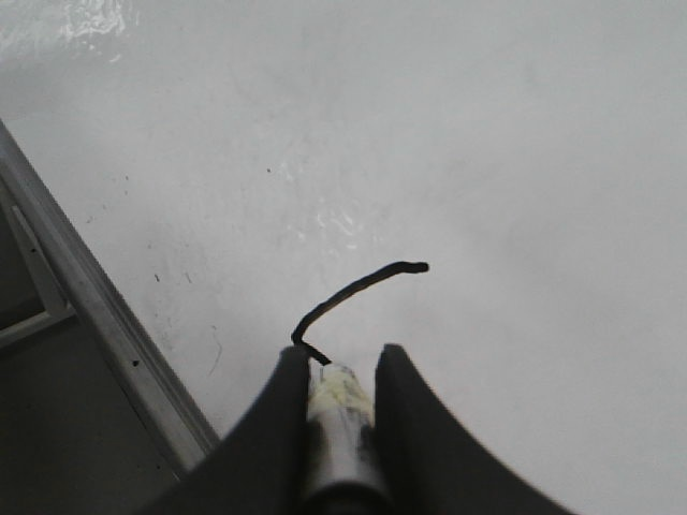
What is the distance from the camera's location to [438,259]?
192 millimetres

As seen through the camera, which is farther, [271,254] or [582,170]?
[271,254]

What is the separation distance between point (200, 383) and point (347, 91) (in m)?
0.139

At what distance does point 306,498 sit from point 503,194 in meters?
0.137

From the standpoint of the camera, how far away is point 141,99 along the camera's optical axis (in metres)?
0.281

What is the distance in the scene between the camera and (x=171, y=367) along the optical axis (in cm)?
23.3

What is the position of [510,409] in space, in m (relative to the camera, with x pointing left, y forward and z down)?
(-0.053, 0.172, 0.053)

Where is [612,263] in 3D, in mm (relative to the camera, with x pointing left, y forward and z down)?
(-83, 165, 5)

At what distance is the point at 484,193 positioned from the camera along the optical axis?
0.188 m

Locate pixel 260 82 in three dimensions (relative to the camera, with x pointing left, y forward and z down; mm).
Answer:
(41, 246, -77)

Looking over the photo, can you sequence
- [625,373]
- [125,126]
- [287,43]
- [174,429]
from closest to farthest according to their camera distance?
[625,373] → [174,429] → [287,43] → [125,126]

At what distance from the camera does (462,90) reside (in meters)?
0.199

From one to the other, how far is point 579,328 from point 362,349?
0.250 feet

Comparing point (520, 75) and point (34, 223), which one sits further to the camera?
point (34, 223)

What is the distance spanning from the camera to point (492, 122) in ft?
0.628

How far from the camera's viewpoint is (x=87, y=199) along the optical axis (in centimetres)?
28.2

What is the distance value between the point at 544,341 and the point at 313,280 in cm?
9.1

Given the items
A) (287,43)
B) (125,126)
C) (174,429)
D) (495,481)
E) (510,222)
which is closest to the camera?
(495,481)

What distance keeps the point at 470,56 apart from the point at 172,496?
0.183 m

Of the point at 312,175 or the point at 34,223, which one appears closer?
the point at 312,175

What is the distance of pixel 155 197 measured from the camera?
26.2 cm

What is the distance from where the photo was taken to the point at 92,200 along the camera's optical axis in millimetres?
280

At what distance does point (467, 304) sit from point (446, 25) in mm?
109
